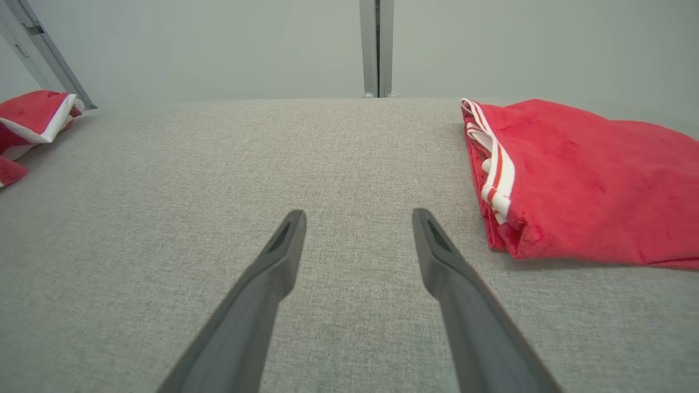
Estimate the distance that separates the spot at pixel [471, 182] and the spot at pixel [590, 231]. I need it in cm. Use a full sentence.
The spot at pixel [471, 182] and the spot at pixel [590, 231] sit about 8.8 centimetres from each other.
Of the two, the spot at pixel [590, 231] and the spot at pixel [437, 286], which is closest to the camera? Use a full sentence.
From the camera's viewpoint, the closer of the spot at pixel [590, 231] and the spot at pixel [437, 286] is the spot at pixel [437, 286].
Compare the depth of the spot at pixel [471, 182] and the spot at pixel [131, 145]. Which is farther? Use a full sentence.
Comparing the spot at pixel [131, 145] and the spot at pixel [471, 182], the more distant object is the spot at pixel [131, 145].
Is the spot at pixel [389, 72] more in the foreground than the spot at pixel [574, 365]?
no
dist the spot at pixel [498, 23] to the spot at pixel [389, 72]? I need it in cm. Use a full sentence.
The straight-line distance between the spot at pixel [498, 23] and the spot at pixel [389, 72] is 26.0 centimetres.
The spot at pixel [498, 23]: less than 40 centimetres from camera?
no
